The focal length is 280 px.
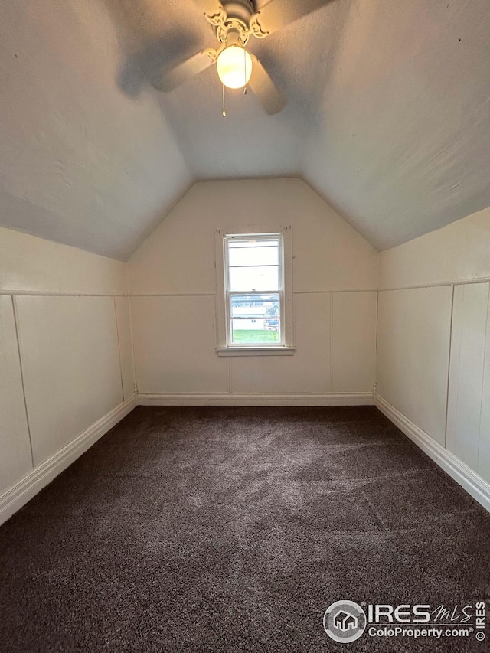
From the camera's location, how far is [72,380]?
7.60 ft

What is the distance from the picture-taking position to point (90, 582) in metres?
1.26

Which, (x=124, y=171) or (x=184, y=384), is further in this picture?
(x=184, y=384)

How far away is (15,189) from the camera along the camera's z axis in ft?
5.12

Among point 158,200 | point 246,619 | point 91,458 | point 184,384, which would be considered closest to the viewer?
point 246,619

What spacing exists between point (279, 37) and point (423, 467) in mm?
2811

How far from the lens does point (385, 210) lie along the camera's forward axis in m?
2.32

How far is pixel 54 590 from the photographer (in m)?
1.23

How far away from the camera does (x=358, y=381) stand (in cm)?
321

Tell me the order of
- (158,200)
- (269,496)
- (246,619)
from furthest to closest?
1. (158,200)
2. (269,496)
3. (246,619)

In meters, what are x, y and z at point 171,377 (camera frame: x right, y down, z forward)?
(-0.87, 0.60, 3.34)

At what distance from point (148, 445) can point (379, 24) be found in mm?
3025

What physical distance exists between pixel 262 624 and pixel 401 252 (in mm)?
2786

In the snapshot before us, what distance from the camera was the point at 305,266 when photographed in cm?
312

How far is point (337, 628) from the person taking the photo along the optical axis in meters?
1.08

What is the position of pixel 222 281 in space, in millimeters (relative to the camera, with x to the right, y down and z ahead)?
(-257, -514, 3180)

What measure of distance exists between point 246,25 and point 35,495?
2.92 meters

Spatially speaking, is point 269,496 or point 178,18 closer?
point 178,18

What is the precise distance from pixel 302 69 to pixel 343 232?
1.71 meters

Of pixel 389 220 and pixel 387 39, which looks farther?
pixel 389 220

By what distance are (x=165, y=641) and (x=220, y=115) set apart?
2845mm

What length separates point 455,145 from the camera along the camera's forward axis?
4.65ft

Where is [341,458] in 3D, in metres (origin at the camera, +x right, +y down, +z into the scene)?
(0.76, 1.04, 2.20)
